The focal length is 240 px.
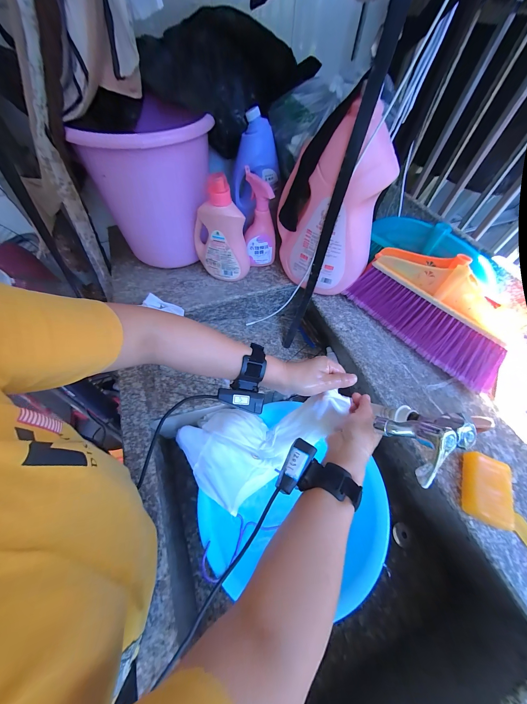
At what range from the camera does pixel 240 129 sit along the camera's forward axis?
57.4cm

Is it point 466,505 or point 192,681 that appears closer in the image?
point 192,681

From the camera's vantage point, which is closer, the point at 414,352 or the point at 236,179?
the point at 414,352

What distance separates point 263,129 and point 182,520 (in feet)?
3.042

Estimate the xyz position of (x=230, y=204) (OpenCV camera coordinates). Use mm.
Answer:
(-72, -322, 518)

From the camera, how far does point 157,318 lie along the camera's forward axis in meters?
0.301

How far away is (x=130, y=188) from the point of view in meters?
0.517

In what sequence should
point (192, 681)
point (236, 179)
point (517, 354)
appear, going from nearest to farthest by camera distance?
point (192, 681), point (517, 354), point (236, 179)

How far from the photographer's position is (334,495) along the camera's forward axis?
10.74 inches

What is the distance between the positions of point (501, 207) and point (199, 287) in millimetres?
721

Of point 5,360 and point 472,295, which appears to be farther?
point 472,295

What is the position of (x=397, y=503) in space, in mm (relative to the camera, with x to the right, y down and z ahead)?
(315, 359, 555)

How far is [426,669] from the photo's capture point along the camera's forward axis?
36.8 centimetres

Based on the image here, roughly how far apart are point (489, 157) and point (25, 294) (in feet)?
2.919

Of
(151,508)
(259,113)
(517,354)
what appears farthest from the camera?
(259,113)

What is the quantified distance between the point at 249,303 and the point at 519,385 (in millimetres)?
621

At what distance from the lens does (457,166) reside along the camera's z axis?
1.848 feet

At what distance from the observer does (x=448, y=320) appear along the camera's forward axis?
485 millimetres

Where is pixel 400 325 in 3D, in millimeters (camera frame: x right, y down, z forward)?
(319, -60, 552)

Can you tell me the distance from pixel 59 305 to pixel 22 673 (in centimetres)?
23.9

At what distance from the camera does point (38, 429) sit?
0.198 metres

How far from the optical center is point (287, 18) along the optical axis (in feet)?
2.202

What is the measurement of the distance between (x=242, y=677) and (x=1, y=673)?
144 millimetres
